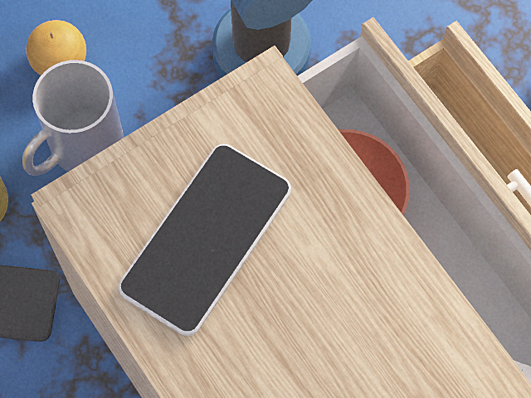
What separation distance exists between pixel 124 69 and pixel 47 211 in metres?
0.36

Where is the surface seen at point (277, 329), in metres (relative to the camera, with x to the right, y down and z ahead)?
(0.009, 0.102, 1.069)

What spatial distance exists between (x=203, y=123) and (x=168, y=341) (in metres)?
0.18

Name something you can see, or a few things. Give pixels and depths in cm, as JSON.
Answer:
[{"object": "mug", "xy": [73, 109], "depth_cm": 140.9}]

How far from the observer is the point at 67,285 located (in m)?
1.35

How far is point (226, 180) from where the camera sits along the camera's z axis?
3.621ft

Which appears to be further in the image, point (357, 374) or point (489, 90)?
point (489, 90)

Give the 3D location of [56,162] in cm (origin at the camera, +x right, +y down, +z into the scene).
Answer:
(-20.8, -3.7, 136.9)

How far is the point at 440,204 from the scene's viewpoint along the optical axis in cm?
123.4

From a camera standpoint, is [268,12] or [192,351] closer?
[192,351]

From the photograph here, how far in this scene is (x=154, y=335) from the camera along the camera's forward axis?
1.07 m

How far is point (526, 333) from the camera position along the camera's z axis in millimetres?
1192

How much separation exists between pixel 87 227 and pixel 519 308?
385 millimetres

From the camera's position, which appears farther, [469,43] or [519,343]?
[469,43]

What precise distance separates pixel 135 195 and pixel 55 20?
0.36 metres

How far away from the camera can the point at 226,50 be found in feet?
4.60

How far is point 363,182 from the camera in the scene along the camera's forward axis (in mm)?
1112

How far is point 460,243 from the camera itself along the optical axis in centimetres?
122.1
